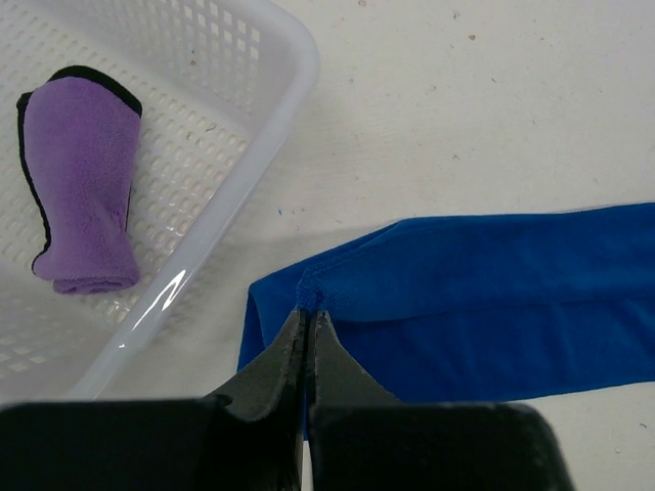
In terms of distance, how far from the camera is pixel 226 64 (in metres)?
0.279

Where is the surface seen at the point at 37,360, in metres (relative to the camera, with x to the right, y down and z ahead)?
(-0.165, 0.062, 0.219)

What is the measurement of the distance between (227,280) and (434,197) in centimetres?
18.0

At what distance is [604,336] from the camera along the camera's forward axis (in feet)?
1.057

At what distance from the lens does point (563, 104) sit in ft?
1.206

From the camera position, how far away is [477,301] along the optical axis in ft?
1.019

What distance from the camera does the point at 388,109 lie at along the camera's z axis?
34.6cm

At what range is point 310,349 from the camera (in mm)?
104

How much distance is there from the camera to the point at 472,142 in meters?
0.349

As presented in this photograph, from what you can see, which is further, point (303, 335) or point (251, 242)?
point (251, 242)

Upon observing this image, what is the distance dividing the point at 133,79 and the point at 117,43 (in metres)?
0.031

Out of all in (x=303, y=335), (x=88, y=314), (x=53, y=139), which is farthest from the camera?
(x=88, y=314)

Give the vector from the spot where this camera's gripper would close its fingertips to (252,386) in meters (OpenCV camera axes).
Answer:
(-0.008, 0.003, -0.069)

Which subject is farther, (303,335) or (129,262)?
(129,262)

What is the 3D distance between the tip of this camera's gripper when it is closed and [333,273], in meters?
0.154

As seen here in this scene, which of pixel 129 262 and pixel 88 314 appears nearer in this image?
pixel 129 262

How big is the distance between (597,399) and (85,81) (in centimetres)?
44.2

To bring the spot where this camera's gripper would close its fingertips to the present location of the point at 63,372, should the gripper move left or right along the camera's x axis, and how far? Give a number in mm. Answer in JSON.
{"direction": "left", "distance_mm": 138}

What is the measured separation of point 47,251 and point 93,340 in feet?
0.220

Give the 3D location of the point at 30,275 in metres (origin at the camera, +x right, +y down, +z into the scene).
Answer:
(-0.218, 0.019, 0.283)

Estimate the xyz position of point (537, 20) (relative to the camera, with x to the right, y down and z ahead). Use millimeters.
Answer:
(198, -222, 384)

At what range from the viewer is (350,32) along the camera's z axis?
14.06 inches

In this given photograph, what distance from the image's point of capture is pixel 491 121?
0.355 m

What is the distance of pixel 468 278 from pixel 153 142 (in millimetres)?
270

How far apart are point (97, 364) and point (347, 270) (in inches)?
6.80

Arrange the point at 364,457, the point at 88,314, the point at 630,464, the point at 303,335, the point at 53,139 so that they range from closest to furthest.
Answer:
the point at 364,457
the point at 303,335
the point at 53,139
the point at 88,314
the point at 630,464

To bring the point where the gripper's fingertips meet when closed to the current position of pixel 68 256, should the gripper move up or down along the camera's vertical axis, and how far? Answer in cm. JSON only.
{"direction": "up", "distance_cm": 2.0}
